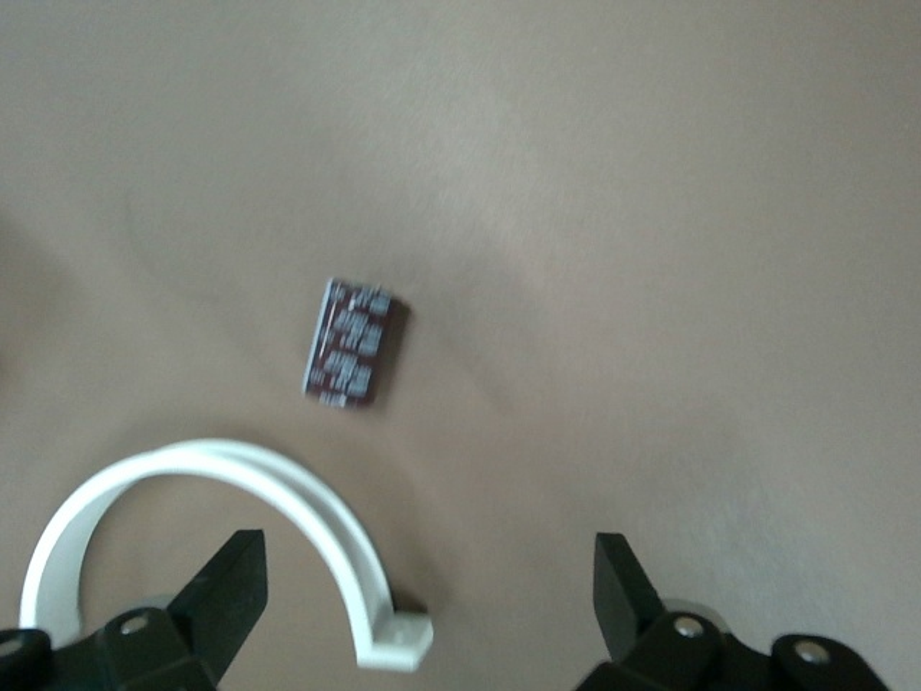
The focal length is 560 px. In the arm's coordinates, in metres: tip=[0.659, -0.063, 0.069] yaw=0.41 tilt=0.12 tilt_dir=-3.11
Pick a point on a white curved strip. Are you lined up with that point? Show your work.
White curved strip: at (392, 639)
Where the gripper would land: (461, 490)
Offset right in the picture ≈ -0.027 m
Offset up in the picture ≈ -0.057 m
Picture right, in the arm's axes = (cos(yaw), sin(yaw)) = (cos(0.41), sin(0.41)) = (0.917, 0.399)
Picture up, in the arm's axes = (-sin(yaw), cos(yaw)) = (-0.399, 0.917)
Move = offset right · picture right + offset up · picture up = -0.027 · (0.917, 0.399) + (-0.057) · (-0.399, 0.917) = (-0.002, -0.063) m
Goal = tip + move = (0.659, -0.063) + (-0.002, -0.063) = (0.657, -0.126) m
Length of the move = √((-0.002)² + (-0.063)²) = 0.063 m
Lined up (within 0.02 m)? 0.063 ≥ 0.02, so no
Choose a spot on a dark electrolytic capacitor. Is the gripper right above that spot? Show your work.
Dark electrolytic capacitor: at (356, 313)
Where the gripper would land: (461, 490)
Offset right in the picture ≈ -0.035 m
Offset up in the picture ≈ 0.075 m
Picture right, in the arm's axes = (cos(yaw), sin(yaw)) = (cos(0.41), sin(0.41)) = (0.917, 0.399)
Picture up, in the arm's axes = (-sin(yaw), cos(yaw)) = (-0.399, 0.917)
Move = offset right · picture right + offset up · picture up = -0.035 · (0.917, 0.399) + 0.075 · (-0.399, 0.917) = (-0.062, 0.055) m
Goal = tip + move = (0.659, -0.063) + (-0.062, 0.055) = (0.597, -0.008) m
Length of the move = √((-0.062)² + 0.055²) = 0.083 m
Lined up (within 0.02 m)? 0.083 ≥ 0.02, so no
